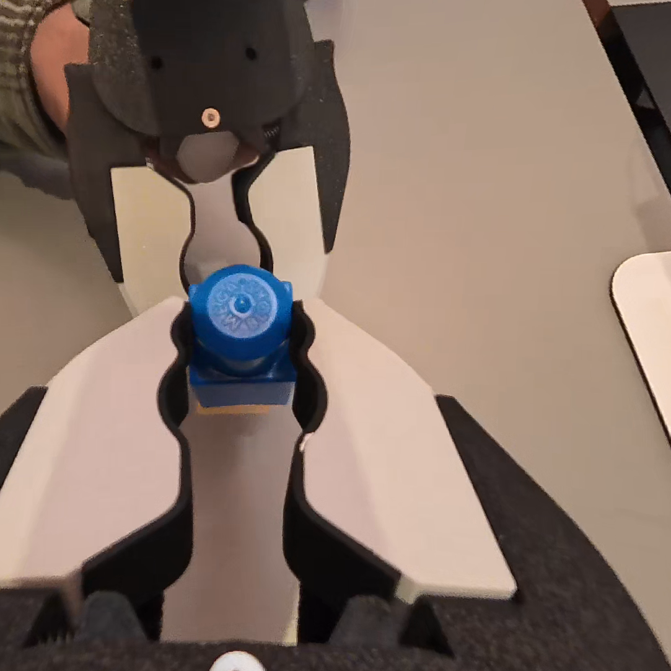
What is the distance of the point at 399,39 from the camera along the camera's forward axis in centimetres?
41.4

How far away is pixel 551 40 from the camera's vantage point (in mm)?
433

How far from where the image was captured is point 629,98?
43.5 centimetres

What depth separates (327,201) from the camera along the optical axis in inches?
7.40

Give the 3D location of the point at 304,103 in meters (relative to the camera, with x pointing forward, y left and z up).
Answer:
(0.174, 0.013, 0.080)

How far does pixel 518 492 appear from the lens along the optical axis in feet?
0.267

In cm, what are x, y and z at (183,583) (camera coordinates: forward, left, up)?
(24.9, 8.2, -13.0)

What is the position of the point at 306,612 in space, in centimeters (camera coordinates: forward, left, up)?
(25.5, 1.8, -14.2)

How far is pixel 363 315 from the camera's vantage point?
322mm

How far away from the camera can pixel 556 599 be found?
0.067 m

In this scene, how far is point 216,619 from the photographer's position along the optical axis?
0.808 ft

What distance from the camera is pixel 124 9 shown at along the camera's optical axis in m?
0.143
